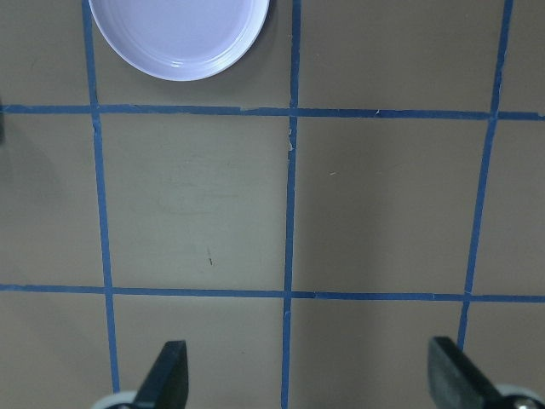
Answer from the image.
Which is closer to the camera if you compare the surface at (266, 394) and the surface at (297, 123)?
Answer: The surface at (297, 123)
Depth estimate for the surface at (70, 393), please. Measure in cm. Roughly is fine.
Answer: 57 cm
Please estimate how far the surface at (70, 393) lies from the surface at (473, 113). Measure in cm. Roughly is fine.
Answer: 67 cm
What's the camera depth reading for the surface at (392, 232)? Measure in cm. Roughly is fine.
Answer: 51 cm
